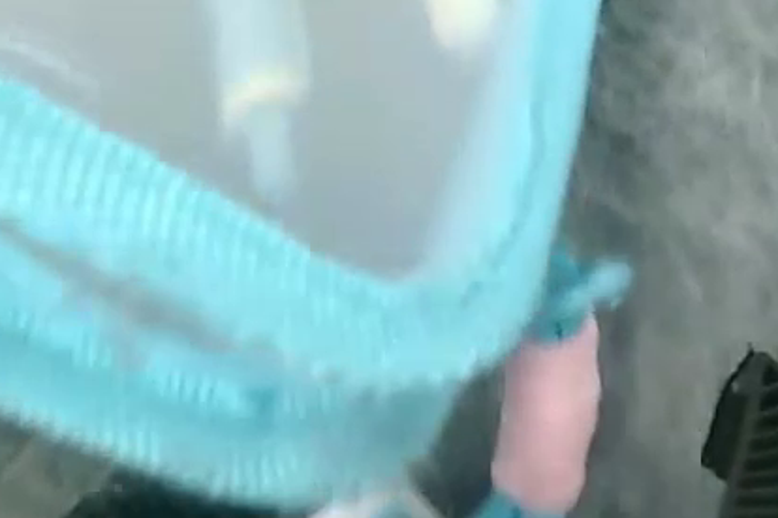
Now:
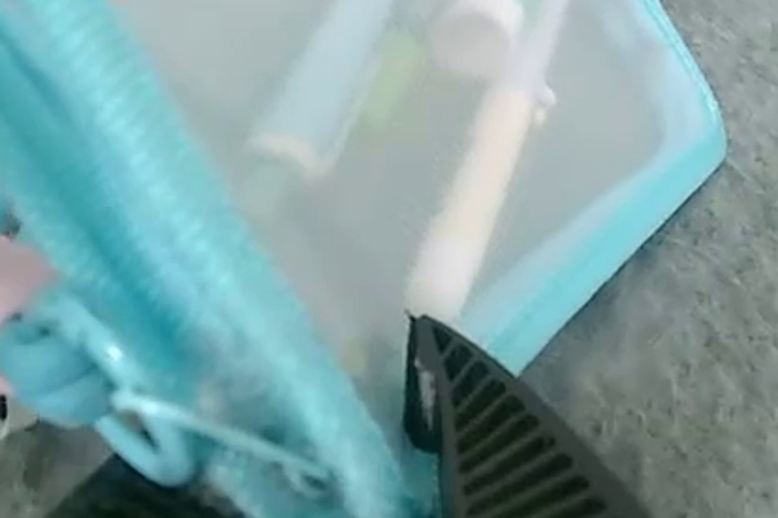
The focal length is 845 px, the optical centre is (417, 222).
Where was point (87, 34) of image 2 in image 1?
moved
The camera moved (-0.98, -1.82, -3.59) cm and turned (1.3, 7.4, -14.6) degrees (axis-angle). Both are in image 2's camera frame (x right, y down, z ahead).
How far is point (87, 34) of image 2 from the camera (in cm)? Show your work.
Same point in image 1: it moved, so can't triangulate
Estimated depth ≈ 8.6 cm
